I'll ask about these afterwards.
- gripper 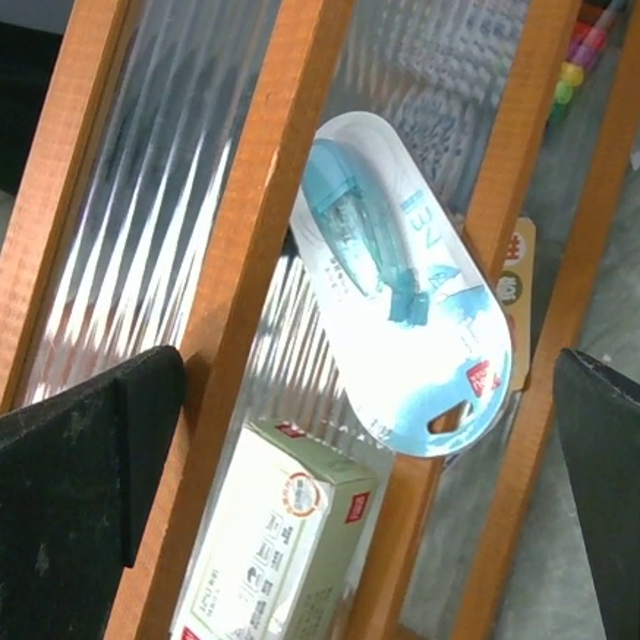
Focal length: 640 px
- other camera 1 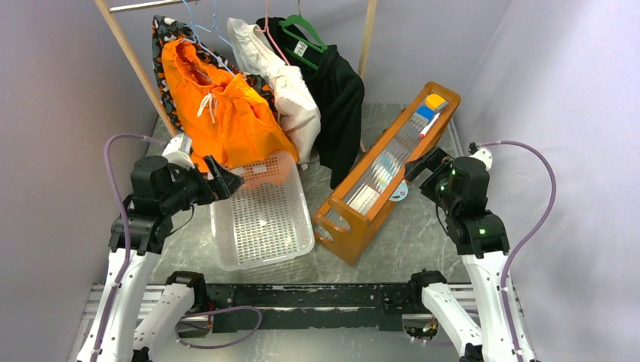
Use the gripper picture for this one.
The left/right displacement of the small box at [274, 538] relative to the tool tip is 4 centimetres to the left.
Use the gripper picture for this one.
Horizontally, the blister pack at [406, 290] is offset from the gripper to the right.
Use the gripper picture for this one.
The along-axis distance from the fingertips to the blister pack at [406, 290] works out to 9 centimetres.
